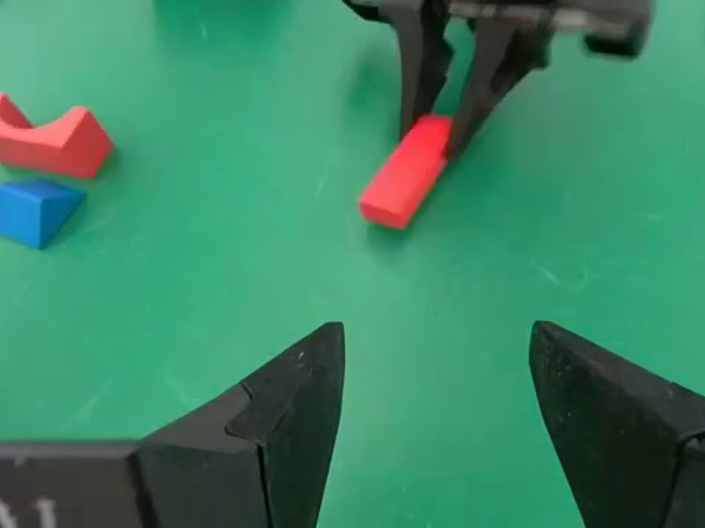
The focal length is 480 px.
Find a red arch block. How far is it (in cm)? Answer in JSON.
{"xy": [37, 132], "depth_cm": 25.4}
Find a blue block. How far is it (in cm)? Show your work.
Location: (34, 209)
Edge pixels: (23, 243), (44, 180)
Apparent span = sqrt((44 - 23)**2 + (243 - 180)**2) = 66 px
True span ~ 3.6 cm
Depth = focal length * true span / apparent span = 480 * 3.6 / 66 = 26.2 cm
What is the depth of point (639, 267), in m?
0.259
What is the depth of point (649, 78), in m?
0.325
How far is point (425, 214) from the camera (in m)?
0.271
